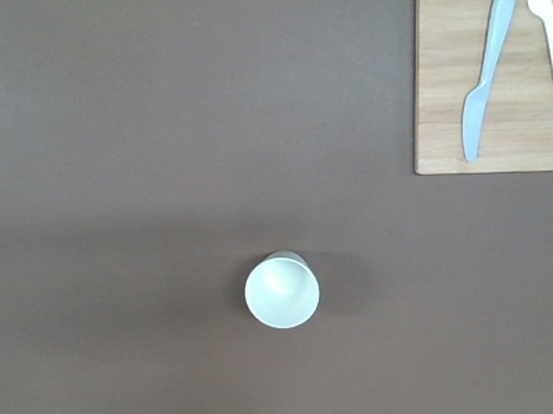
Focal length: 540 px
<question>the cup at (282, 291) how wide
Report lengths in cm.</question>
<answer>~7.7 centimeters.</answer>
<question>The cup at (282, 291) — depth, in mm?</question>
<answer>~569 millimeters.</answer>
